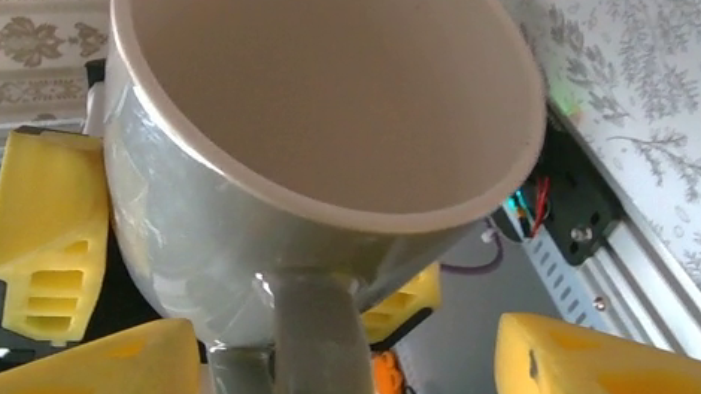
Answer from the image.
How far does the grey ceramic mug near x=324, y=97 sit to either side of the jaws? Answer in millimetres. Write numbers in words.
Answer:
Four millimetres to the left.
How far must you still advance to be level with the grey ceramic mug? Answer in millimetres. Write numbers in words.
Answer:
Sixty millimetres.
